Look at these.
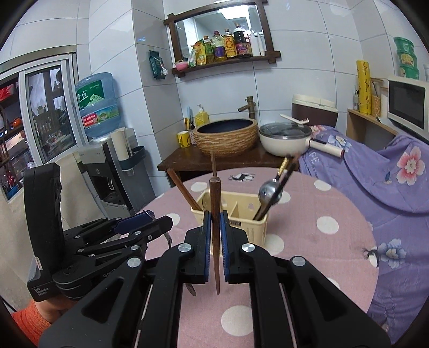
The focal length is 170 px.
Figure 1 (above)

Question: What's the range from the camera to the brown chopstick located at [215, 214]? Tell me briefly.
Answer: About 12.0 centimetres.

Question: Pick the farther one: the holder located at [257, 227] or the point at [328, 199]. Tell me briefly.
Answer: Looks like the point at [328, 199].

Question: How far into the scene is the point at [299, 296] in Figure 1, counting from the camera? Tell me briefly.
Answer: It's about 4.8 centimetres away.

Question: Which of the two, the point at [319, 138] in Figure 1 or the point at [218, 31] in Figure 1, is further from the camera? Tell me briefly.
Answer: My answer is the point at [218, 31] in Figure 1.

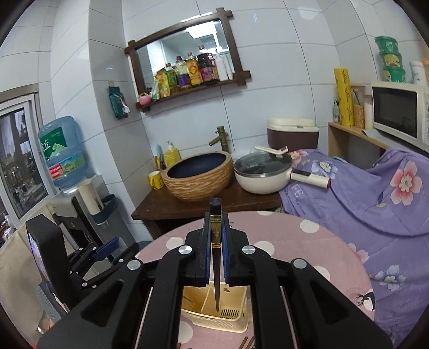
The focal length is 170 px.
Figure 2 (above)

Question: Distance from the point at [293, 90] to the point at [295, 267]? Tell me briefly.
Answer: I get 110.3 centimetres.

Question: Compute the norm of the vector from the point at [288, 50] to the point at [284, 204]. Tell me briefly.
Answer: Around 93.4 centimetres.

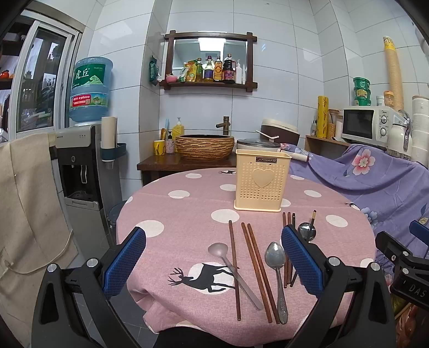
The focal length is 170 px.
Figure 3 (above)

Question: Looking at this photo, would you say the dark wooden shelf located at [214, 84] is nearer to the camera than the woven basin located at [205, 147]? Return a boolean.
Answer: False

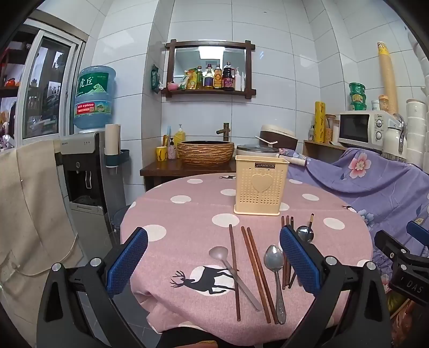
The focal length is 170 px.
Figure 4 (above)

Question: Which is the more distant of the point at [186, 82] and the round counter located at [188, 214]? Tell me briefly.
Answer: The point at [186, 82].

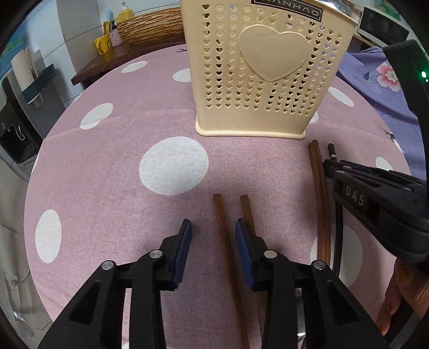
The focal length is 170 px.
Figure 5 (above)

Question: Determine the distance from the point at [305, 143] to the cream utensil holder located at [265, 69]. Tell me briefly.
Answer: The distance is about 10.5 centimetres.

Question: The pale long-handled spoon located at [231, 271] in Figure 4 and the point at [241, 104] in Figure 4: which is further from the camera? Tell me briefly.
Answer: It would be the point at [241, 104] in Figure 4.

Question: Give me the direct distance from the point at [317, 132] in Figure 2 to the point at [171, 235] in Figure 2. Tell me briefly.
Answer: About 87.7 centimetres, straight-line.

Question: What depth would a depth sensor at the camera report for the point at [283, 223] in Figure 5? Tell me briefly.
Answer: Somewhere near 12.7 centimetres.

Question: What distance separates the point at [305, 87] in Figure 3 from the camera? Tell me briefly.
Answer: It's about 122.9 centimetres away.

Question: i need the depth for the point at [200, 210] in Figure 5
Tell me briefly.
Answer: It's 13.5 centimetres away.

